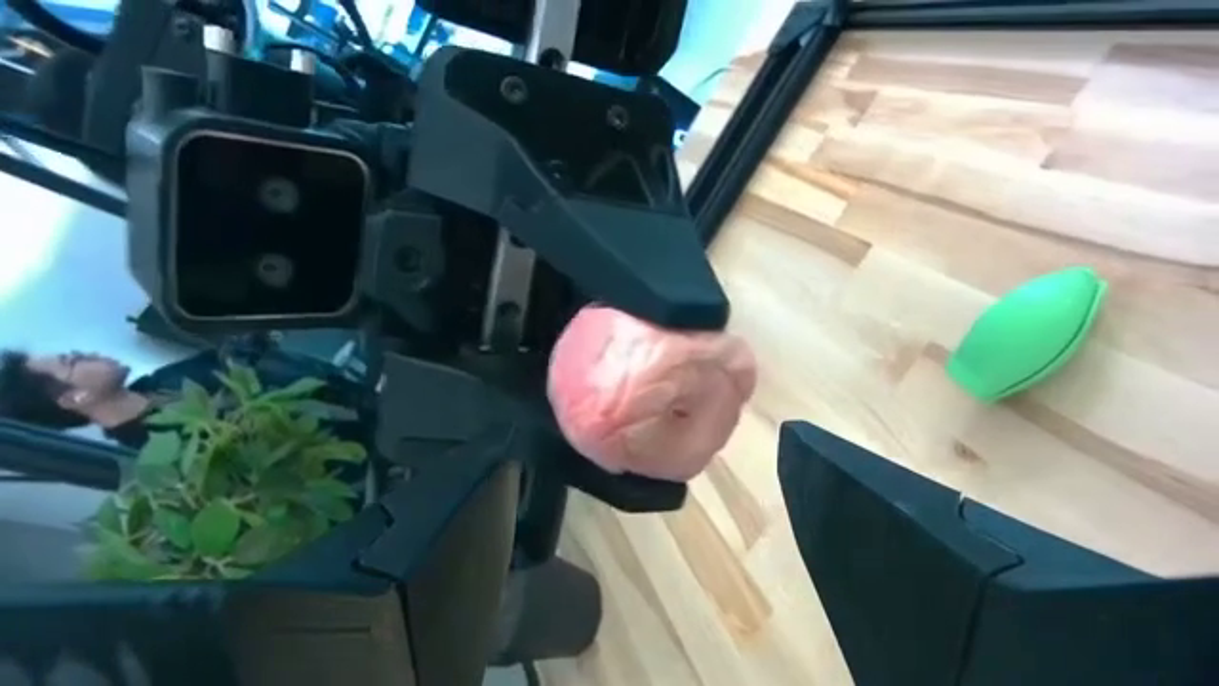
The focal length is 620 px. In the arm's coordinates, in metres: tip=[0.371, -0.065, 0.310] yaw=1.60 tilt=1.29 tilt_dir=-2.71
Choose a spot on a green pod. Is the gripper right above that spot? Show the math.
Green pod: at (1025, 334)
Going straight down, the gripper lands at: (668, 449)
Error right in the image ~ 0.002 m
Error up in the image ~ 0.174 m
Image right, in the arm's axes = (cos(yaw), sin(yaw)) = (cos(1.60), sin(1.60)) = (-0.029, 1.000)
Image up, in the arm's axes = (-sin(yaw), cos(yaw)) = (-1.000, -0.029)
Move = error right * image right + error up * image up = 0.002 * (-0.029, 1.000) + 0.174 * (-1.000, -0.029) = (-0.174, -0.003) m
Goal = tip + move = (0.371, -0.065) + (-0.174, -0.003) = (0.197, -0.068) m
Distance to move = sqrt((-0.174)**2 + (-0.003)**2) = 0.174 m
Lined up (within 0.02 m)? 0.174 >= 0.02, so no
